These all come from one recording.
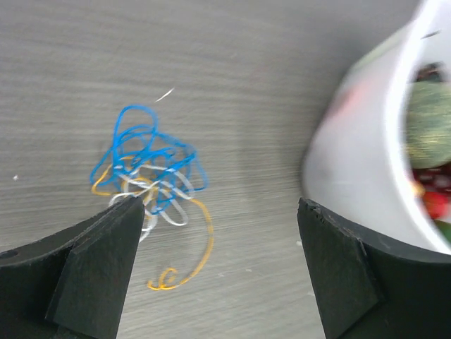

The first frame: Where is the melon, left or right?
Right
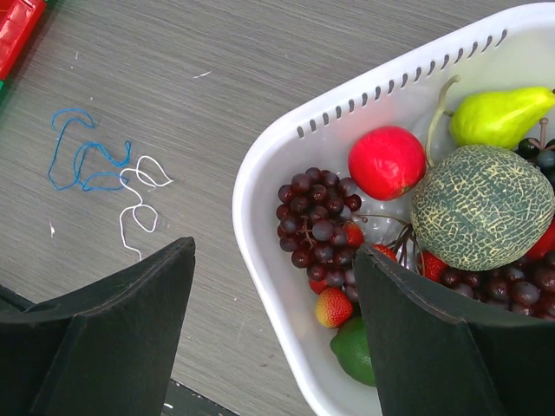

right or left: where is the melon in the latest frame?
Right
